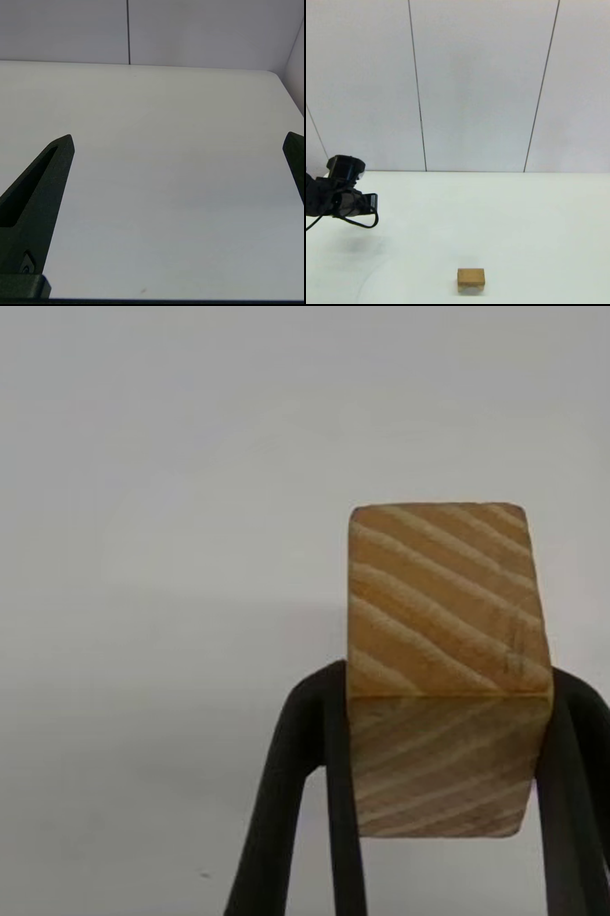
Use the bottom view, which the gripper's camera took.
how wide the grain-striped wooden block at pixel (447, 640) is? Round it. approximately 3 cm
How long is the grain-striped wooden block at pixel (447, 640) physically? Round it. approximately 5 cm
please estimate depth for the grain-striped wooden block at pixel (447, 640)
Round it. approximately 12 cm
